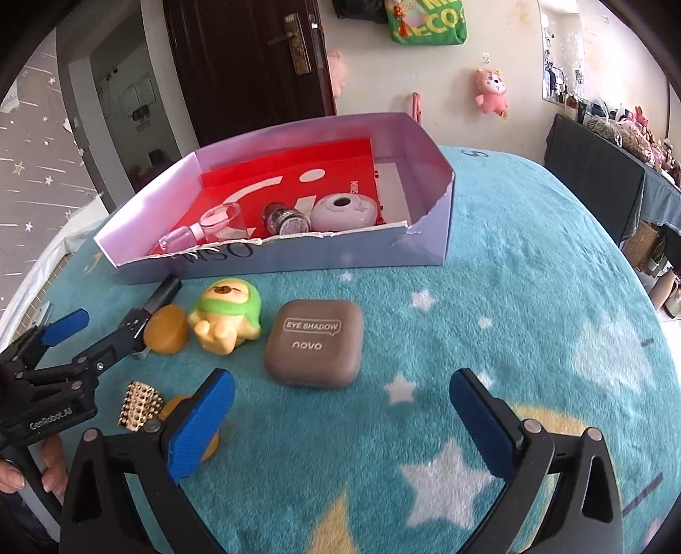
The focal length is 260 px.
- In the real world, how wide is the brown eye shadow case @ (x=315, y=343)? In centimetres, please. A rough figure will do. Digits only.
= 5
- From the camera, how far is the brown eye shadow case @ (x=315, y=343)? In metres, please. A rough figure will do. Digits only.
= 0.12
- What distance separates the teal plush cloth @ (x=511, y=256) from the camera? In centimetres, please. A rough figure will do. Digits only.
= 17
